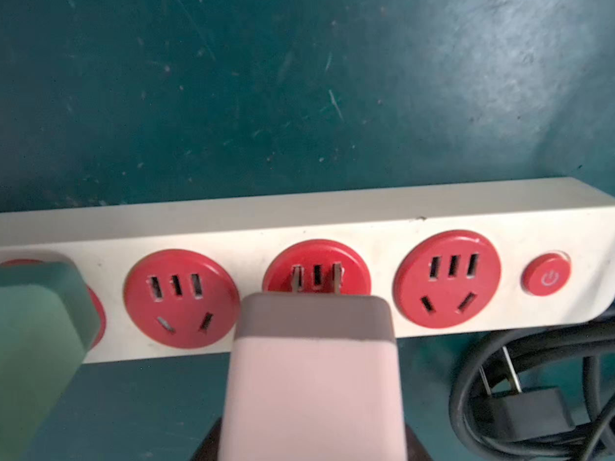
**Panning which way, right or left, would carry the end socket out of view before it ever reaches the centre?**
right

**Suppose the image is rotated 180 degrees. Which of the long cream-coloured power strip or the end socket would end up nearer the bottom edge?**
the long cream-coloured power strip

**To drag the end socket away from the grey cap located at (316,317), should I pull it rightward in the picture?**
no

